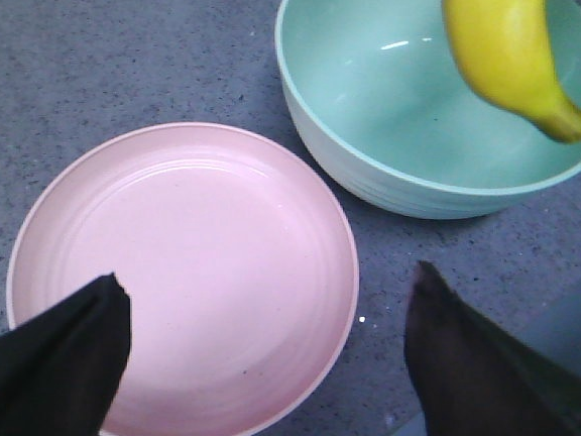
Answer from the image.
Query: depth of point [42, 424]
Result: Roughly 77 mm.
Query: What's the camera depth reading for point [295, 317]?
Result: Roughly 296 mm.
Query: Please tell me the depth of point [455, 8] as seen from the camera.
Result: Roughly 208 mm.
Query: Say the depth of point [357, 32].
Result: Roughly 355 mm.
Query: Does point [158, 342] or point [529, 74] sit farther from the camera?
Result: Point [158, 342].
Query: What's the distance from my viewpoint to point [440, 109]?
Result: Roughly 366 mm.
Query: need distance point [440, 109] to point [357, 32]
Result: Roughly 83 mm.
